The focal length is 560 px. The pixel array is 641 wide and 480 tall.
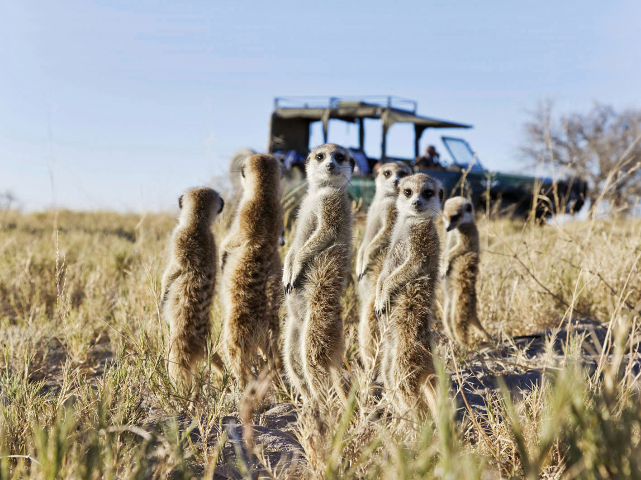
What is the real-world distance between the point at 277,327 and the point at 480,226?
209 inches

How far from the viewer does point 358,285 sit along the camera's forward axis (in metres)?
3.73

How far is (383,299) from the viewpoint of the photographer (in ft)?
8.95

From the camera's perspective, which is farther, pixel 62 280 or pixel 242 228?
pixel 62 280

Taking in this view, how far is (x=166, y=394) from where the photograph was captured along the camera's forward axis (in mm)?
2627

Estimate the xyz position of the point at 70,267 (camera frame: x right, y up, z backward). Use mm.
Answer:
(-2602, -285, -5805)

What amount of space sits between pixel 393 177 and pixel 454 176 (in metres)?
7.27

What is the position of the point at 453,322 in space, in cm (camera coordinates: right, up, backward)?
(97, -60, -408)

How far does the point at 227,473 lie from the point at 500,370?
1963 mm

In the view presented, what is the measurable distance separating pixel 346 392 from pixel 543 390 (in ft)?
2.86

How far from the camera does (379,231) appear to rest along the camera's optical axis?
3.69 meters

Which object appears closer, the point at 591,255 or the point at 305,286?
the point at 305,286

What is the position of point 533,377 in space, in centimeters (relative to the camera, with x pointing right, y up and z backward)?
(128, -83, -336)

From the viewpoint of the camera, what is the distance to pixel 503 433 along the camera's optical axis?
2193mm

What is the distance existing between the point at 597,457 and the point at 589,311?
11.4 feet

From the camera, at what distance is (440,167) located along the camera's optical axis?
10969mm

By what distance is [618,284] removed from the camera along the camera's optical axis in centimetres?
439

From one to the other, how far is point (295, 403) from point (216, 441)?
447 millimetres

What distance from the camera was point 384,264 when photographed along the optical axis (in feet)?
9.64

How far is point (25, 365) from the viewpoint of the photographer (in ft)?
9.45

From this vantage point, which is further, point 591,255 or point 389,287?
point 591,255

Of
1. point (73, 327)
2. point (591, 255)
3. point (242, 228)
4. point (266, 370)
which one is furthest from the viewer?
point (591, 255)

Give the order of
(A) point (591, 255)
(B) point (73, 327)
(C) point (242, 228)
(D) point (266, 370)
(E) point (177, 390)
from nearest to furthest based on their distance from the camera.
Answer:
1. (D) point (266, 370)
2. (E) point (177, 390)
3. (C) point (242, 228)
4. (B) point (73, 327)
5. (A) point (591, 255)
